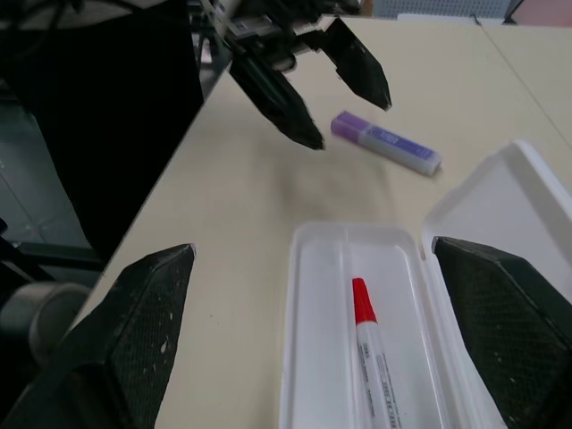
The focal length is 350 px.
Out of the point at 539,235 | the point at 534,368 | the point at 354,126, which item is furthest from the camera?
the point at 354,126

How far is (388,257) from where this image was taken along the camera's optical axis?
9.99 inches

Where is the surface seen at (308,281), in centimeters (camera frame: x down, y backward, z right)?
(4.6, -24.2, 2.0)

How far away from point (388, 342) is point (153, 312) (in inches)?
6.91

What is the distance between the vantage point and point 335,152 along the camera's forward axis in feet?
1.131

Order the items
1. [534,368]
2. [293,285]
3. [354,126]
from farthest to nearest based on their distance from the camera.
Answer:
[354,126], [293,285], [534,368]

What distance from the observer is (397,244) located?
26.2 centimetres

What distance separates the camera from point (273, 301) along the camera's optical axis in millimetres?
233

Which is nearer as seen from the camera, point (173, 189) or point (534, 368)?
point (534, 368)

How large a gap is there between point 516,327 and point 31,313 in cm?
38.9

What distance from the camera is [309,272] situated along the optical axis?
0.248 metres

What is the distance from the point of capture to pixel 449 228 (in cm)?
23.8

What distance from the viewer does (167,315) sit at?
0.264ft

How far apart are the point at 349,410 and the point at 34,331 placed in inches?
11.68

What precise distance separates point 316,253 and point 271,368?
8.8 cm

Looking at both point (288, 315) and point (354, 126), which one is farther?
point (354, 126)

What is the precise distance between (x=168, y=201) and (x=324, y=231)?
0.436 feet

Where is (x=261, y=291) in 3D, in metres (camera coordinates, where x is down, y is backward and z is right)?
(0.052, -0.238, -0.012)

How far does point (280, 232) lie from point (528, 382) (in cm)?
21.5

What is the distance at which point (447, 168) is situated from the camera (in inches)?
13.12

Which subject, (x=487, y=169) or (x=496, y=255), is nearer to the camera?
(x=496, y=255)

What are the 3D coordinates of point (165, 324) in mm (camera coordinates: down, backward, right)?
(25, -79, -26)

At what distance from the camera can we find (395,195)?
0.307 metres
